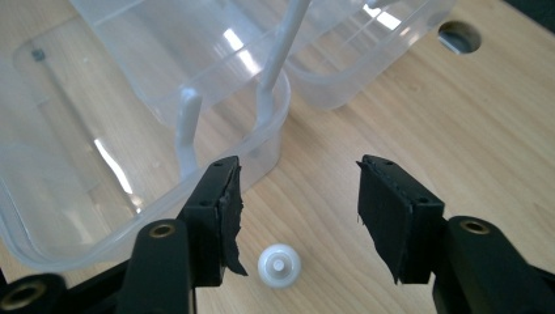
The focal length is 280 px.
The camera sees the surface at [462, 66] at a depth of 31.6 cm.
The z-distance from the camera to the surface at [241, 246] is 25.1 cm.
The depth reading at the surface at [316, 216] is 26.0 cm.
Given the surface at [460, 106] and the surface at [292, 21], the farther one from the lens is the surface at [460, 106].
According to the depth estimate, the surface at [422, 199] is 7.2 cm from the camera.
